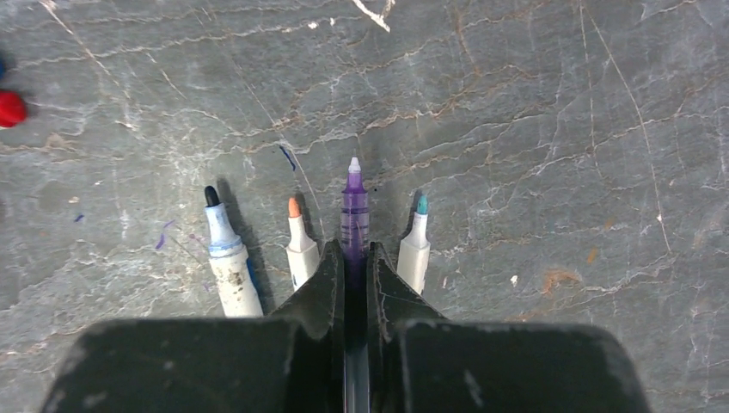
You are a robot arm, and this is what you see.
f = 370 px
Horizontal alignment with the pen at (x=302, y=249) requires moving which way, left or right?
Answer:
left
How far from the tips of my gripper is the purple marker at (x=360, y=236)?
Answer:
22 mm
